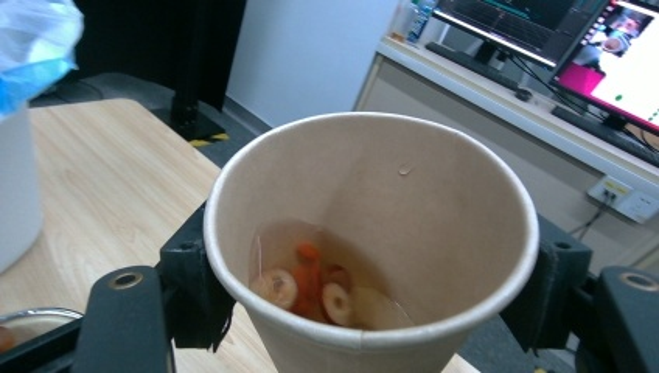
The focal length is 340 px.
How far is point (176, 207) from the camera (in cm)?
46.1
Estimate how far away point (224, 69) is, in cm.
156.5
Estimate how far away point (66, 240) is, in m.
0.370
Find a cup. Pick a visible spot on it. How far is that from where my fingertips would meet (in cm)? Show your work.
Where the fingertips would meet: at (355, 206), depth ≈ 11.2 cm
Cup: at (381, 176), depth ≈ 11.9 cm
Ahead = object depth - fingertip depth = 11.9 - 11.2 = 0.7 cm
Right of the fingertips ≈ 1.0 cm
Down from the fingertips ≈ -1.0 cm
Distance = √(ahead² + right² + down²) = √(0.7² + 1.0² + (-1.0)²) = 1.6 cm
